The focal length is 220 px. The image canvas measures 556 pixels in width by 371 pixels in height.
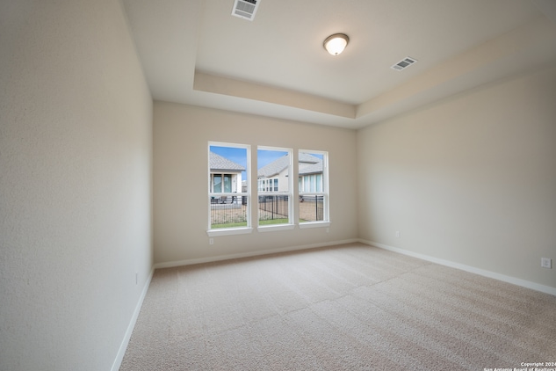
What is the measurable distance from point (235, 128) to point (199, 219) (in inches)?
71.0

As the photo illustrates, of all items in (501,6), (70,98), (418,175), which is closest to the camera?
(70,98)

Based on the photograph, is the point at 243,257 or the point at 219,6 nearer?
the point at 219,6

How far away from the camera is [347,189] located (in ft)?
17.3

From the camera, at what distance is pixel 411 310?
233 centimetres

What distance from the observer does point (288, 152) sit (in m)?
4.70

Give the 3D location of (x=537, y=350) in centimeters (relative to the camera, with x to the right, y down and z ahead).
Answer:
(208, 132, 175)

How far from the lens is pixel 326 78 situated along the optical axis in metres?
3.48

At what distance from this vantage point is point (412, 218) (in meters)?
4.19

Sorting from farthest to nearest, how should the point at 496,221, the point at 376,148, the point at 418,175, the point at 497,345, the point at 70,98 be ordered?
the point at 376,148
the point at 418,175
the point at 496,221
the point at 497,345
the point at 70,98

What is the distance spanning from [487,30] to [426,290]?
315 centimetres

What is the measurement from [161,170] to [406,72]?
418 cm

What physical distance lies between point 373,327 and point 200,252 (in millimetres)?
2883

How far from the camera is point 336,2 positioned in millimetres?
2072

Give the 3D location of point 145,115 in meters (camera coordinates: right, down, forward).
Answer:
(-1.76, -0.93, 2.86)

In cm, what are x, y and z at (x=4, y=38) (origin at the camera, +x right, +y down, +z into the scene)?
(-81, -44, 64)

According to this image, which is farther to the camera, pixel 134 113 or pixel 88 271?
pixel 134 113

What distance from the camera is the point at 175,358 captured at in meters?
1.69

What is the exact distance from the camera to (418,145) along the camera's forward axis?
13.4 ft

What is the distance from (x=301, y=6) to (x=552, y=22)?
2.56 m

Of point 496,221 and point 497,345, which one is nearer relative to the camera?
point 497,345

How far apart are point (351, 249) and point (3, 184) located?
4892 millimetres

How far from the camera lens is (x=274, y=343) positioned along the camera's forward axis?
1852 millimetres
